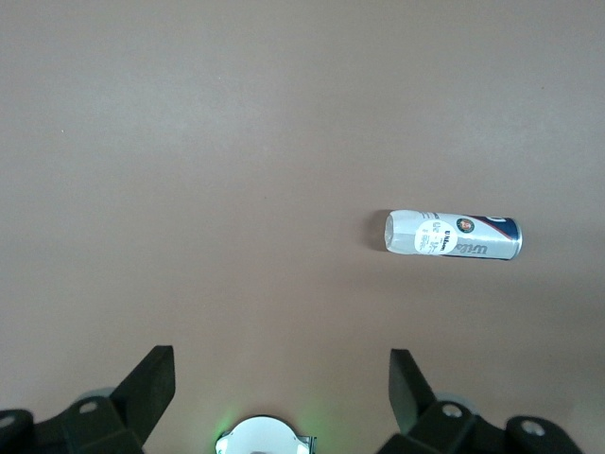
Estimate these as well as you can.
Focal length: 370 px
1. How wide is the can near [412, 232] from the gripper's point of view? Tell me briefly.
roughly 6.8 cm
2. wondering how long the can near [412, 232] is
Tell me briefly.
22.2 cm or so.
